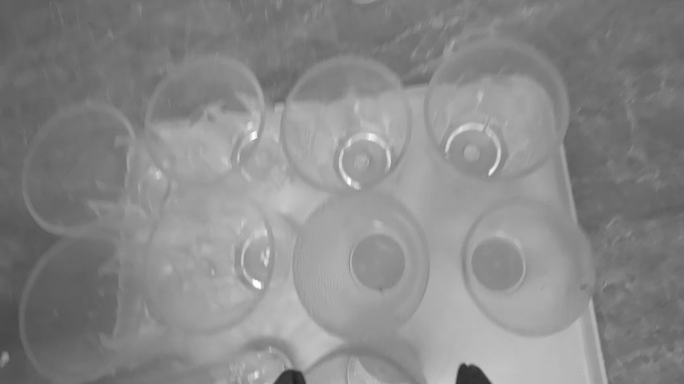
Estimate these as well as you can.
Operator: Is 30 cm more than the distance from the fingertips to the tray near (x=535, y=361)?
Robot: yes
